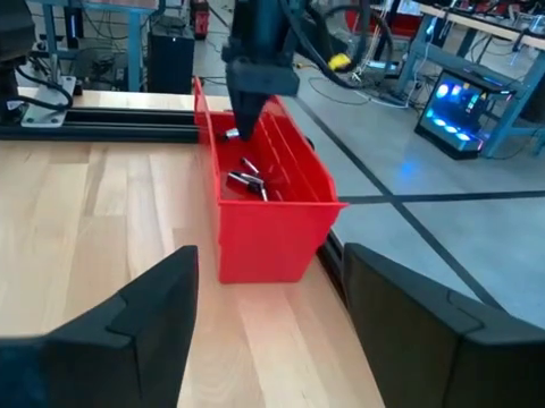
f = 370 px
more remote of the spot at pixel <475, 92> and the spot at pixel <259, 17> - The spot at pixel <475, 92>
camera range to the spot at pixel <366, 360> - 0.31 metres
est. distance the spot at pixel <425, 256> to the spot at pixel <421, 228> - 0.22 metres
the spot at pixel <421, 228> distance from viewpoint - 1.88 metres
